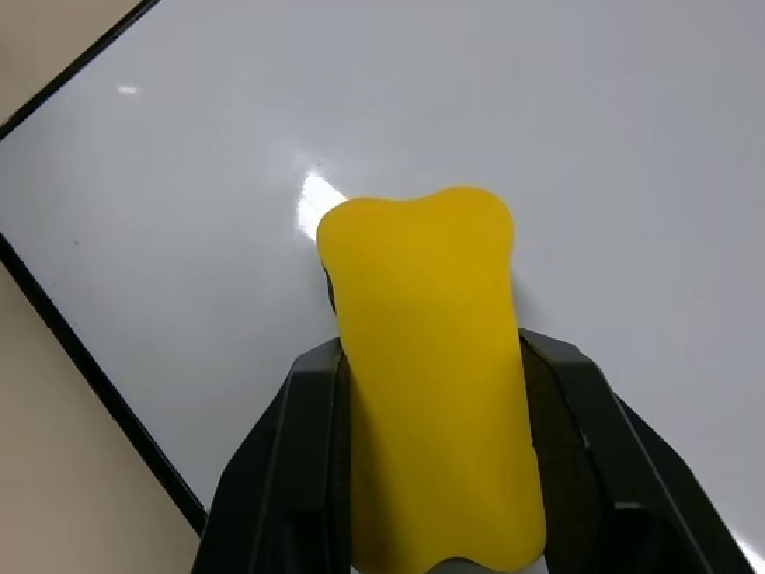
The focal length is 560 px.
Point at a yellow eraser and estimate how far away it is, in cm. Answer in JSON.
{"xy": [444, 459], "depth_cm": 8.2}
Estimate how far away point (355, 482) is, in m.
0.08
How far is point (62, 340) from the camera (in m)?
0.13
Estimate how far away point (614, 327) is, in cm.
11.6
